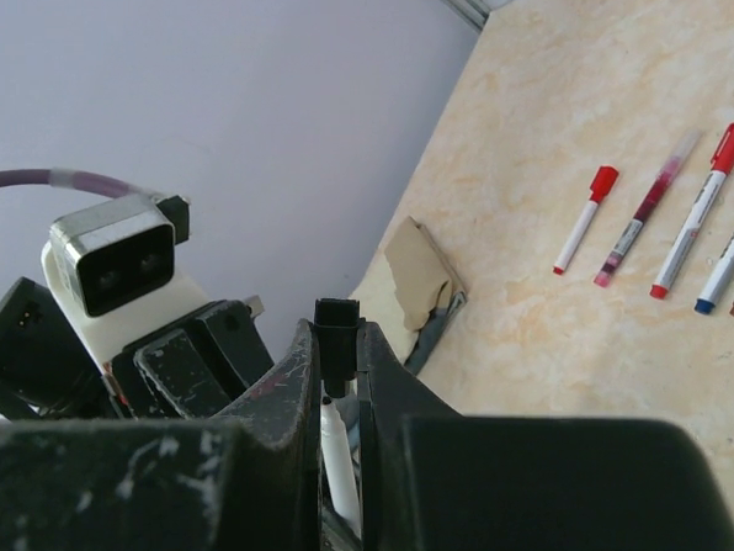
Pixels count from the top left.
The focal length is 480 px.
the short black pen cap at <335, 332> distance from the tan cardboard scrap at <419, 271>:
17 inches
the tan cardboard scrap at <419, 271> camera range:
22 inches
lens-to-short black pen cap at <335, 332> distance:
5 inches
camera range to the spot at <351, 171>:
31 inches
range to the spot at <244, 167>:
28 inches
